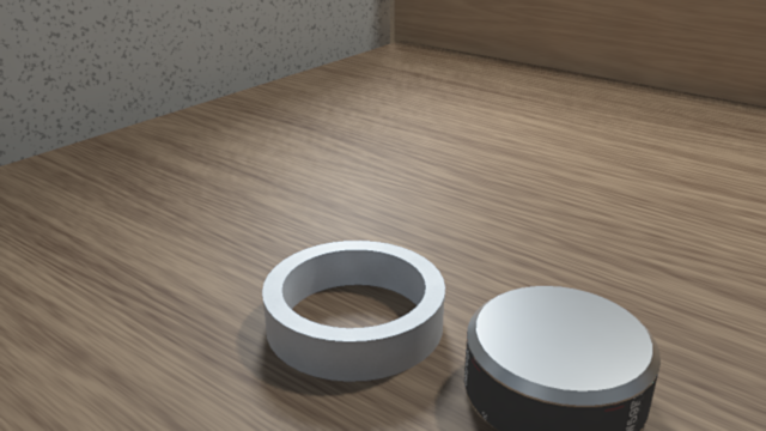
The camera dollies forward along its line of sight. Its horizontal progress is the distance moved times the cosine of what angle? about 27 degrees
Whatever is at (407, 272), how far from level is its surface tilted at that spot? about 90 degrees
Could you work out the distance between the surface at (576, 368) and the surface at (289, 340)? about 136 mm
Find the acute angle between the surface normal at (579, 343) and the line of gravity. about 0 degrees
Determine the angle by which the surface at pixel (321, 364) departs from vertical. about 0 degrees
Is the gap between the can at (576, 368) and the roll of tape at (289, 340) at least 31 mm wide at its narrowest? no
